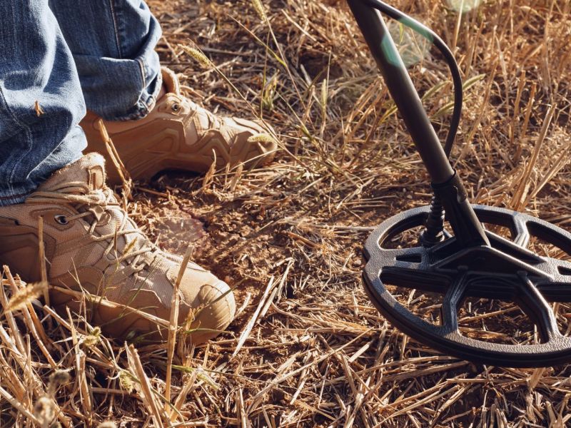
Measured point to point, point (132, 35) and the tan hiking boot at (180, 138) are 0.18 m apart.
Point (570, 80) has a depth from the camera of 1.67 m.
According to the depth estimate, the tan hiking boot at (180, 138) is 1.44 m from the camera.
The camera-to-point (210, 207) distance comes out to 1.42 m.
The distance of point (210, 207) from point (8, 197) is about 0.34 m.
